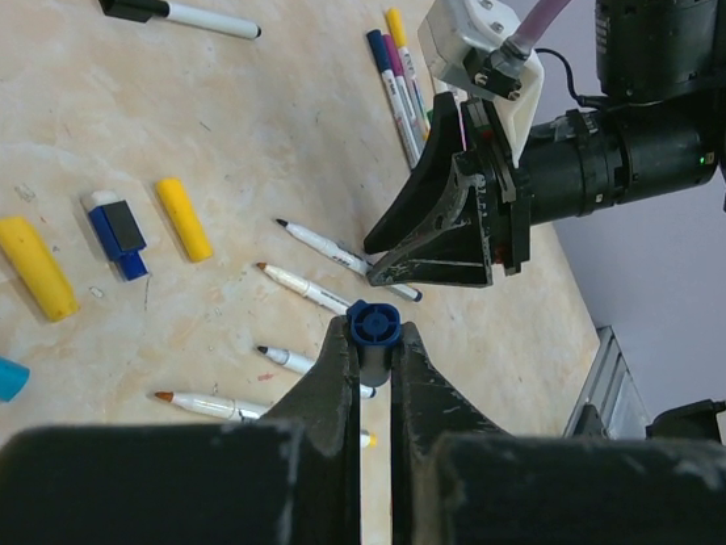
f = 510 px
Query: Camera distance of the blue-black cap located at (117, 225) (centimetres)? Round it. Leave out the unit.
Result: 22
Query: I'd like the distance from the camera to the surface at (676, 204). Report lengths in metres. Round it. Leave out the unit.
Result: 0.67
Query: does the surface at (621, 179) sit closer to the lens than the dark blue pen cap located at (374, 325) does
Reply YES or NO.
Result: NO
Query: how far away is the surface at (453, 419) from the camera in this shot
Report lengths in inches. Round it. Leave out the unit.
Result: 3
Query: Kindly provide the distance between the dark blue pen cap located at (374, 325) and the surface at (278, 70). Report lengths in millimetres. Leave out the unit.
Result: 277
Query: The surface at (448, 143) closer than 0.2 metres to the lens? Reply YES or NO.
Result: NO
